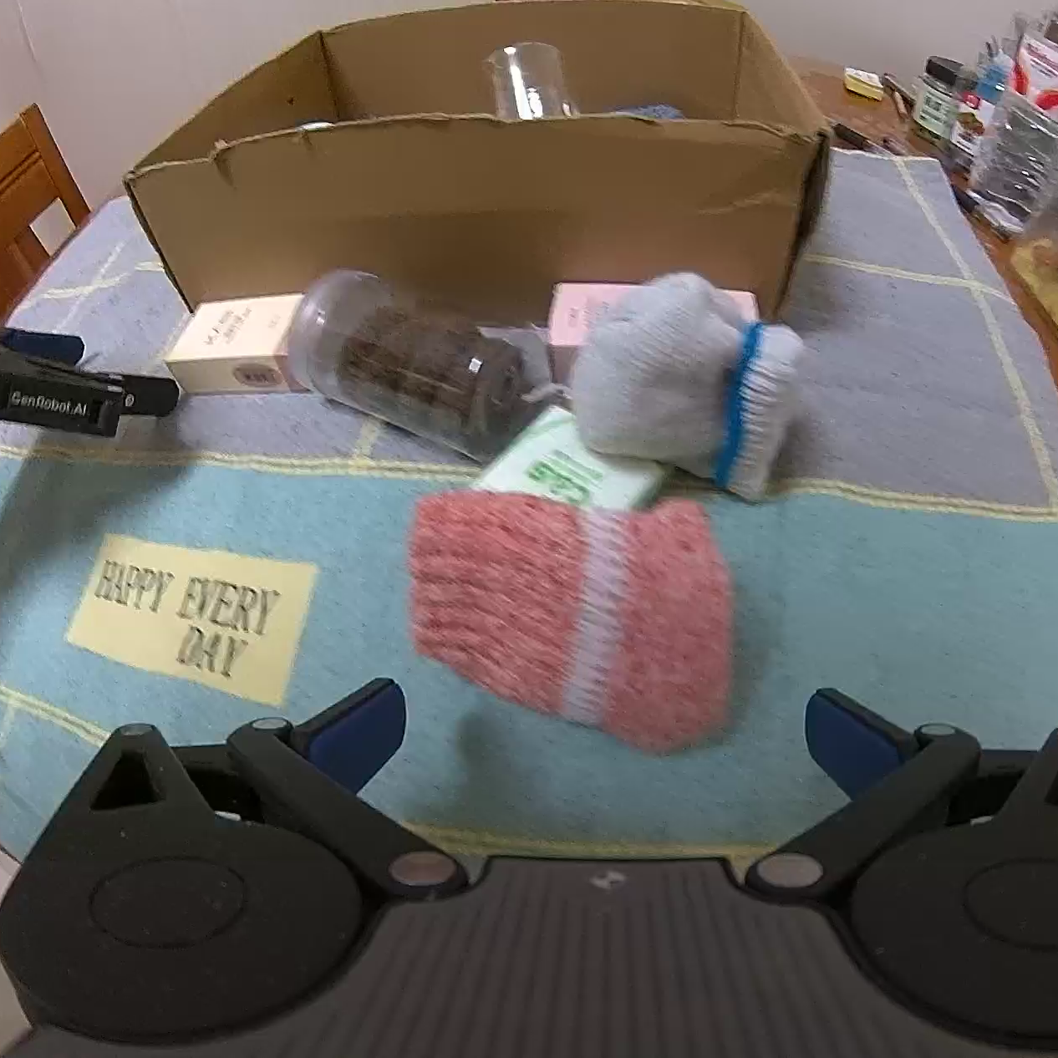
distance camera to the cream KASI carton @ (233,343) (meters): 0.229
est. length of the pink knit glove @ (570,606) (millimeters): 80
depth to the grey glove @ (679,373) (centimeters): 16.2
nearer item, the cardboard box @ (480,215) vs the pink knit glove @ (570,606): pink knit glove
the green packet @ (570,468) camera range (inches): 7.9
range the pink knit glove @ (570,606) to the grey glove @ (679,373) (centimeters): 6.9
